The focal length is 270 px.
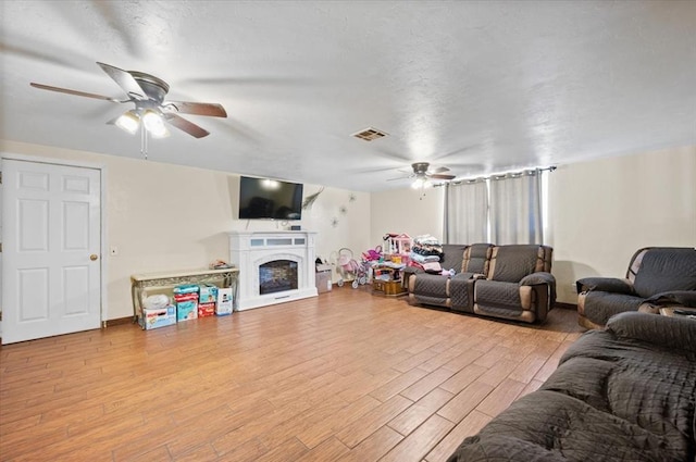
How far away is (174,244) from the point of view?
4.20m

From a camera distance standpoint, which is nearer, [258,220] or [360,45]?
[360,45]

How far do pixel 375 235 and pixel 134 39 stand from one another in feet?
19.5

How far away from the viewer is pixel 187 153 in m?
3.63

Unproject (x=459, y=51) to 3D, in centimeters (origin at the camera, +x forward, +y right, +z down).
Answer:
(162, 66, -106)

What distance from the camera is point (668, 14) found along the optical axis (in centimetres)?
136

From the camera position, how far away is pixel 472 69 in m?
1.79

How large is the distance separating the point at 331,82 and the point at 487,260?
12.8 ft

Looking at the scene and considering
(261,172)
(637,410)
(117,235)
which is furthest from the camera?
(261,172)

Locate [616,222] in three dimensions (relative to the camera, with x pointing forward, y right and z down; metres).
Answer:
(3.88, 3.80, -0.12)

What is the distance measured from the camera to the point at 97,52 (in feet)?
5.28

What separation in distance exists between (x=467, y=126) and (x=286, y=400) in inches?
115

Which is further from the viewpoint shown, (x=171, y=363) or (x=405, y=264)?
(x=405, y=264)

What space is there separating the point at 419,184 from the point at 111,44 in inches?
148

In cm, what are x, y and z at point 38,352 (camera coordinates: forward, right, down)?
(287, -324, 128)

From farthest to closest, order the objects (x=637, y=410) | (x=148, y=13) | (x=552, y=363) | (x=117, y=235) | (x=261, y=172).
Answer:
(x=261, y=172) → (x=117, y=235) → (x=552, y=363) → (x=148, y=13) → (x=637, y=410)

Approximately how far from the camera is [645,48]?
62.5 inches

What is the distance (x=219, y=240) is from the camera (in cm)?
465

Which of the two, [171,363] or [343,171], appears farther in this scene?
[343,171]

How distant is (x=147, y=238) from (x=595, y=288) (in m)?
5.88

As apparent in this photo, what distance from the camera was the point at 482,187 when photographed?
200 inches

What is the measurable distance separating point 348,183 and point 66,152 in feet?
13.9

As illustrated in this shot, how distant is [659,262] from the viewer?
10.4 feet
